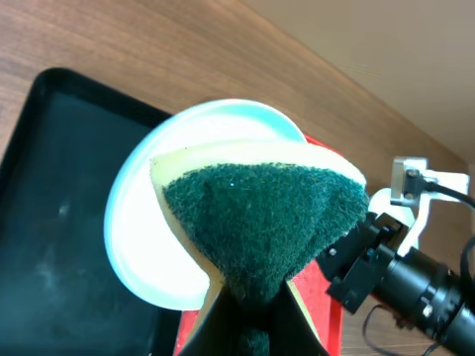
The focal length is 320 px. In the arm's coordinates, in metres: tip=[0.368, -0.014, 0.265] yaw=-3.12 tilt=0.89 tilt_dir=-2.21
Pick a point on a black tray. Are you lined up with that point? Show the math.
Black tray: at (40, 301)
Where the gripper would land, going straight down: (84, 256)
Error right in the picture ≈ -0.032 m
Error up in the picture ≈ -0.038 m
Picture right, in the arm's axes = (cos(yaw), sin(yaw)) = (cos(-3.12), sin(-3.12)) = (-1.000, -0.022)
Picture up, in the arm's axes = (-sin(yaw), cos(yaw)) = (0.022, -1.000)
Move = error right × picture right + error up × picture up = -0.032 × (-1.000, -0.022) + (-0.038) × (0.022, -1.000) = (0.031, 0.039) m
Target = tip + move = (0.368, -0.014) + (0.031, 0.039) = (0.399, 0.025) m
Distance to move = √(0.031² + 0.039²) = 0.050 m
Lined up (within 0.02 m)? 0.050 ≥ 0.02, so no
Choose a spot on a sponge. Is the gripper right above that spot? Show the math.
Sponge: at (263, 207)
Where the gripper would land, going straight down: (84, 256)
Error right in the picture ≈ -0.013 m (as if seen from straight overhead; perspective puts the point's pixel right of the landing spot)
Error up in the picture ≈ 0.022 m
Picture right, in the arm's axes = (cos(yaw), sin(yaw)) = (cos(-3.12), sin(-3.12)) = (-1.000, -0.022)
Picture up, in the arm's axes = (-sin(yaw), cos(yaw)) = (0.022, -1.000)
Move = error right × picture right + error up × picture up = -0.013 × (-1.000, -0.022) + 0.022 × (0.022, -1.000) = (0.013, -0.022) m
Target = tip + move = (0.368, -0.014) + (0.013, -0.022) = (0.381, -0.036) m
Distance to move = √(0.013² + (-0.022)²) = 0.026 m
Lined up (within 0.02 m)? 0.026 ≥ 0.02, so no
